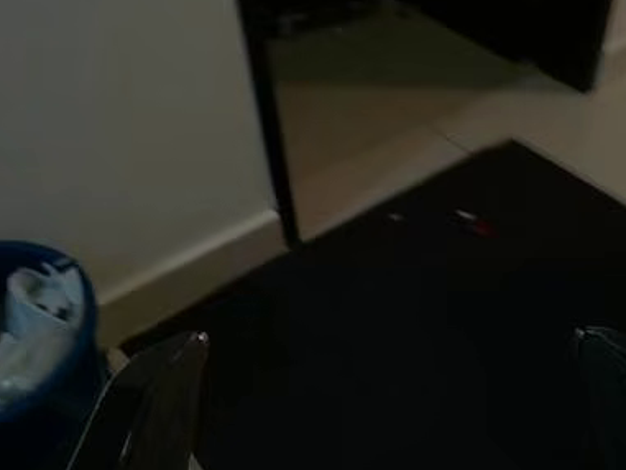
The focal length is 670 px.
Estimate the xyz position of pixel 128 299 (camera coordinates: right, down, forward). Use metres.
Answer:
(-0.286, 0.102, 1.054)

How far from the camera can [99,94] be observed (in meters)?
0.88

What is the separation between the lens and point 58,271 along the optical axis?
829mm

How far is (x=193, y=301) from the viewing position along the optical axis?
1.12m

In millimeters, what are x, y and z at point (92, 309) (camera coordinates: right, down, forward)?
(-258, 88, 794)

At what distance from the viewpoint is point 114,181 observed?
0.96 metres

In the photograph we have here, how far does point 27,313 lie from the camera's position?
2.604 ft

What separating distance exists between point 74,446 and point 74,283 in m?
0.77

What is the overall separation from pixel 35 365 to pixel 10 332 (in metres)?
0.09

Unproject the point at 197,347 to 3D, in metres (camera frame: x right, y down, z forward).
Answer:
(-0.019, 0.019, 0.113)

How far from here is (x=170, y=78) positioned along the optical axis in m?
0.92

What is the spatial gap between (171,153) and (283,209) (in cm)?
24.1

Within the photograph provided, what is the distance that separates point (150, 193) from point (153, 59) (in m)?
0.20

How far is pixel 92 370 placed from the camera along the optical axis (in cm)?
81.8

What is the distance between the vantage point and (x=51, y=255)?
2.782ft

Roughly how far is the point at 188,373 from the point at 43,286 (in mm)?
784

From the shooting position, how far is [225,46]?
3.088 ft

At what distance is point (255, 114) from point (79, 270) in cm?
36.5
